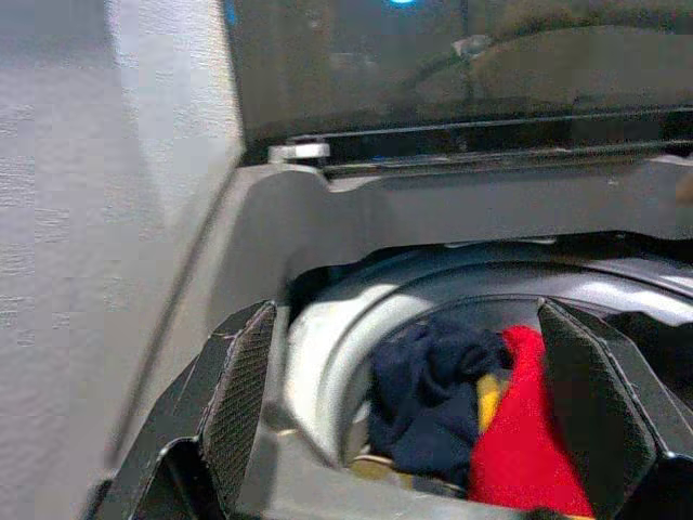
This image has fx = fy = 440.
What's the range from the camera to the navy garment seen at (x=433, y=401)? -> 37.9 cm.
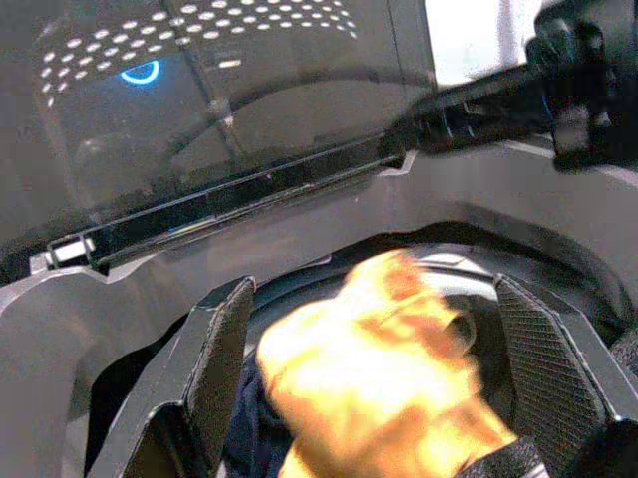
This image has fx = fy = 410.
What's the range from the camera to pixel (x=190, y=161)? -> 37.0 cm.
